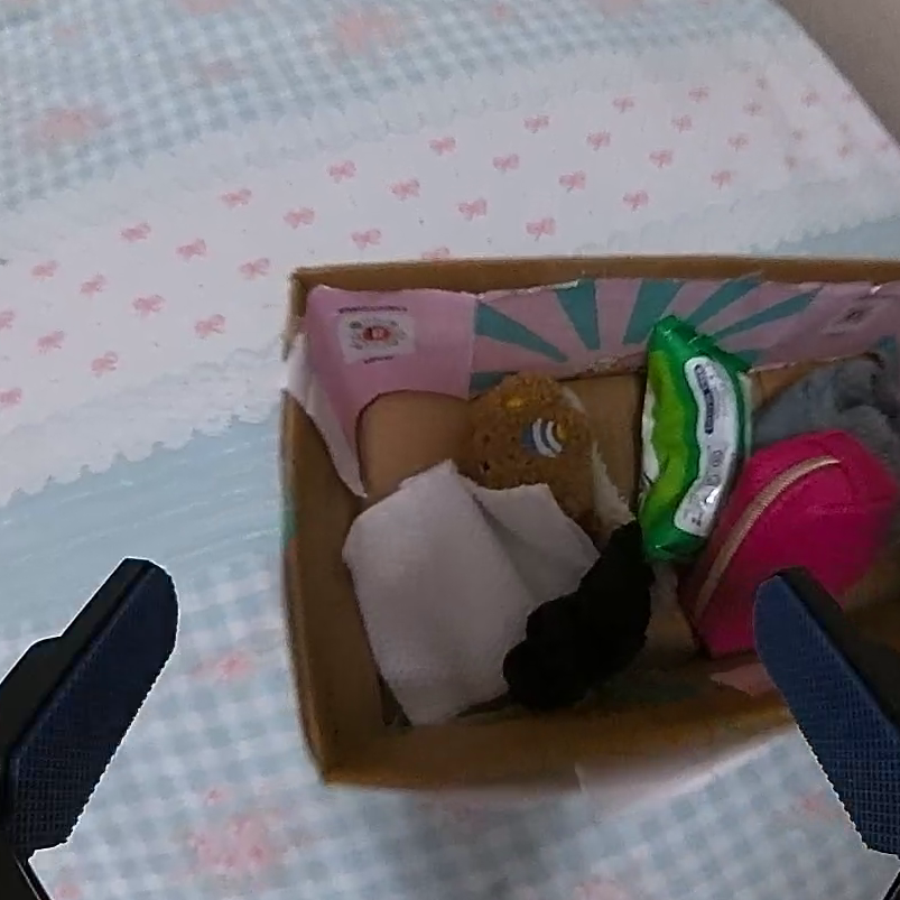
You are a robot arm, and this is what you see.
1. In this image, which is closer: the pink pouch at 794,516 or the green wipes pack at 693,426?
the pink pouch
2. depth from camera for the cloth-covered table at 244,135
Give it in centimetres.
41.9 centimetres
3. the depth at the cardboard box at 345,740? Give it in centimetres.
21.8 centimetres
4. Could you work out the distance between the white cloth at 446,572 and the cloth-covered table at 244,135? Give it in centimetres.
31.0 centimetres
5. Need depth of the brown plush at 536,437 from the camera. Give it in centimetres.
30.2 centimetres
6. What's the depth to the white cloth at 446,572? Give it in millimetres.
297 millimetres
